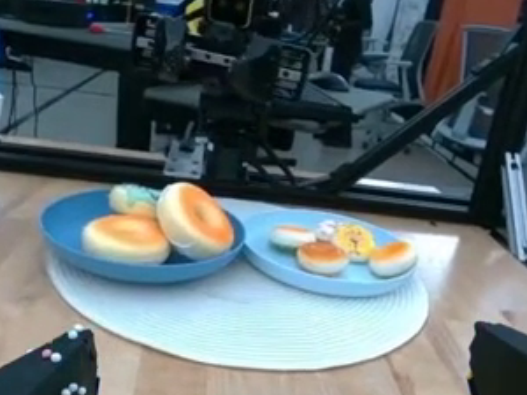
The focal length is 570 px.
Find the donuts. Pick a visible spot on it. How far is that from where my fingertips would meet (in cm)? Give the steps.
Where the fingertips would meet: pixel (278, 340), depth ≈ 11.0 cm
Donuts: pixel (197, 220), depth ≈ 52.8 cm
Forward = object depth - fingertip depth = 52.8 - 11.0 = 41.8 cm
Right of the fingertips ≈ -3.6 cm
Down from the fingertips ≈ -3.8 cm
Distance = √(forward² + right² + down²) = √(41.8² + (-3.6)² + (-3.8)²) = 42.1 cm
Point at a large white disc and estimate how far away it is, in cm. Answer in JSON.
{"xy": [239, 332], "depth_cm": 45.9}
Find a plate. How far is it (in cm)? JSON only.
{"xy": [81, 253], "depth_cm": 48.3}
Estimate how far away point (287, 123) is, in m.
0.97
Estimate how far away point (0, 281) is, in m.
0.49
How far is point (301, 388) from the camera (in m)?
0.41
